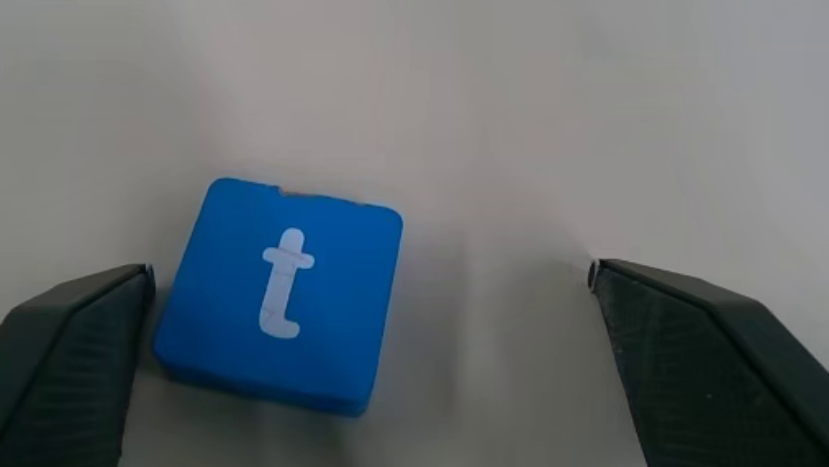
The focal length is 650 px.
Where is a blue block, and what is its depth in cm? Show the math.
Pixel: (277, 307)
Edge pixels: (177, 273), (386, 315)
Span in the image = √((386 - 177)² + (315 - 273)²) = 213 px
Real span ≈ 3.1 cm
Depth = focal length × real span / span in the image = 650 × 3.1 / 213 = 9.5 cm
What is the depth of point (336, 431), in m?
0.099
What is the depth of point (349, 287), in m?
0.095
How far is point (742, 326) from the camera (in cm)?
6.9
